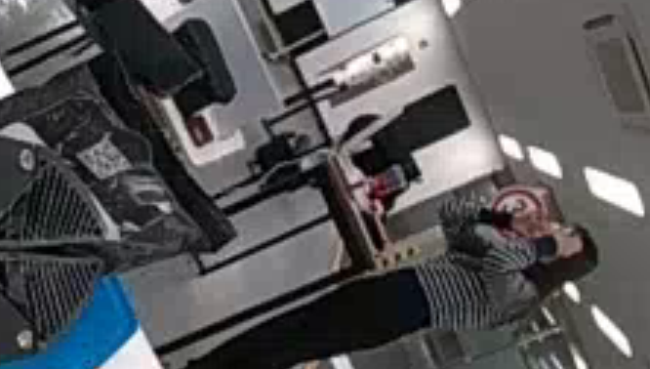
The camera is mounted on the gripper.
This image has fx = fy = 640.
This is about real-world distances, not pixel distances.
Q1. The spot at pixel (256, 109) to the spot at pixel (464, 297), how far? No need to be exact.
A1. 101 cm

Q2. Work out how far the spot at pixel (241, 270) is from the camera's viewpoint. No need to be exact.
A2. 393 cm

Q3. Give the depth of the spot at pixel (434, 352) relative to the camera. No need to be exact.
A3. 791 cm

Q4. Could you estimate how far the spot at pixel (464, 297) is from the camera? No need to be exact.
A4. 220 cm

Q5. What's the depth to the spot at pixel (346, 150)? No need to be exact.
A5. 228 cm

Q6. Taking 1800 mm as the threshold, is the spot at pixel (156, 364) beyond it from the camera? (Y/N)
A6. N

